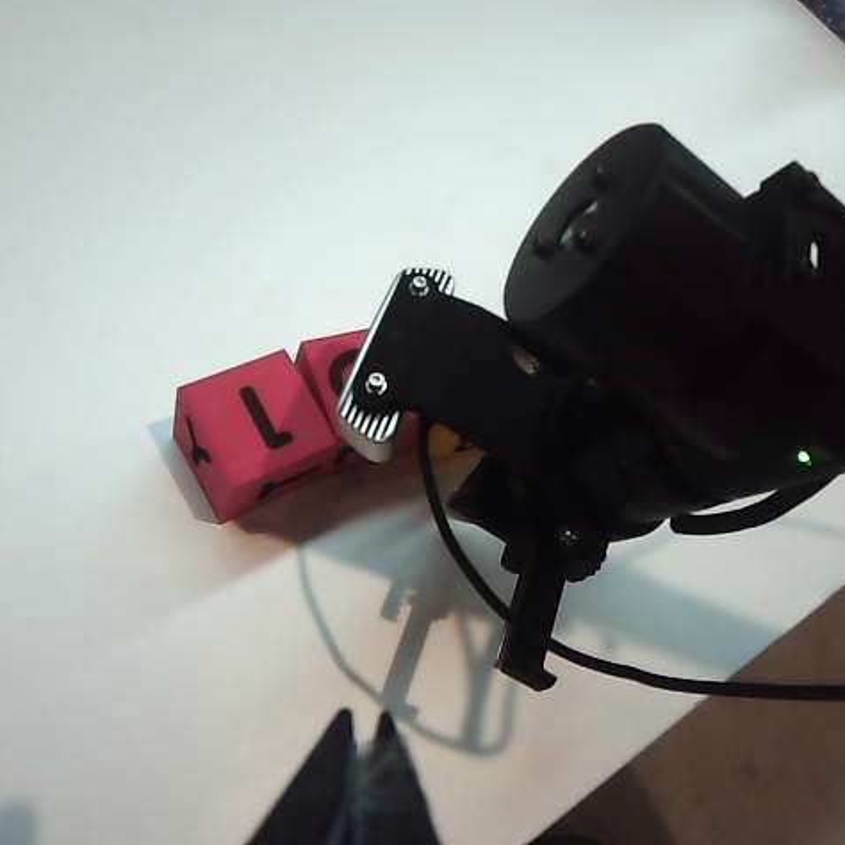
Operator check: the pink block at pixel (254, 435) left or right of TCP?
I'd say left.

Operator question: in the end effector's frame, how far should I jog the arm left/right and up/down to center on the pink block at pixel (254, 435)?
Move 6.7 cm left and 8.1 cm down.

